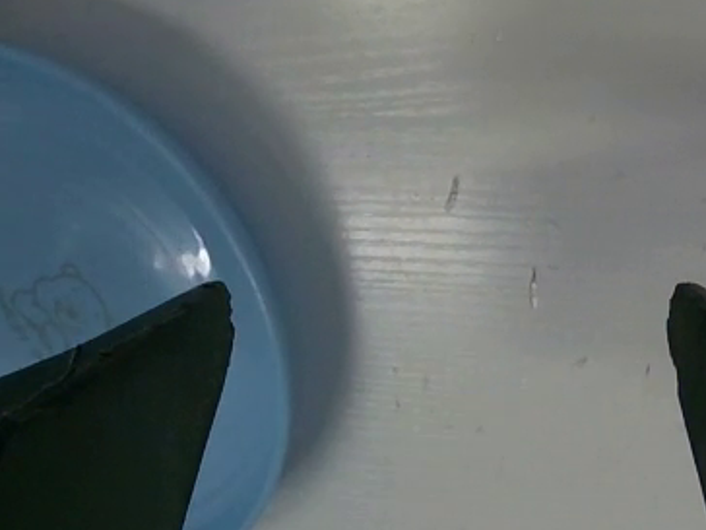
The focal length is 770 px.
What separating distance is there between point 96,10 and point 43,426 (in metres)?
0.179

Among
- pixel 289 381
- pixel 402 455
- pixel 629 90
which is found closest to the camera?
pixel 629 90

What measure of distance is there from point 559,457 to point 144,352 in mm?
164

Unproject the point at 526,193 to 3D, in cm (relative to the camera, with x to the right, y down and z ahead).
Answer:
(4.9, -2.0, 21.0)

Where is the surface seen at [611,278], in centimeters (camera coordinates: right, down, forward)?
(7.4, 0.4, 21.0)

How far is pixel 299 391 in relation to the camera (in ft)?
0.879

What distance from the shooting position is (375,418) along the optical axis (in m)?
0.261

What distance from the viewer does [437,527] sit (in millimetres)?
271

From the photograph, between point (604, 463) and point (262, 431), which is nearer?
point (604, 463)

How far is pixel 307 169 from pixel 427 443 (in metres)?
0.099

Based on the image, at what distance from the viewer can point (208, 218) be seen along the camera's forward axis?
243mm

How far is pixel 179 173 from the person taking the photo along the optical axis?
23.0 cm

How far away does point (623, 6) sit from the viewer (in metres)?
0.180

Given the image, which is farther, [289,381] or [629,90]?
[289,381]

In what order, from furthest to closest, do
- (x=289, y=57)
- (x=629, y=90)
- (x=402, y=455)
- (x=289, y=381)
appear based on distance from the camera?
(x=402, y=455)
(x=289, y=381)
(x=289, y=57)
(x=629, y=90)

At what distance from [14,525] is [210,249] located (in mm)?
164

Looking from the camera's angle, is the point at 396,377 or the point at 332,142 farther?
the point at 396,377

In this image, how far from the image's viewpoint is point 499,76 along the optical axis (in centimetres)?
20.0

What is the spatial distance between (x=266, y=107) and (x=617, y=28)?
105 mm

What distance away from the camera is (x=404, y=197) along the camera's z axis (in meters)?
0.226

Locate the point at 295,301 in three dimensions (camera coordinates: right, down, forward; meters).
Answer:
(-0.018, 0.012, 0.254)

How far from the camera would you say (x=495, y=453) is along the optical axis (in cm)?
25.0

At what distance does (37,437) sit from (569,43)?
0.153 m
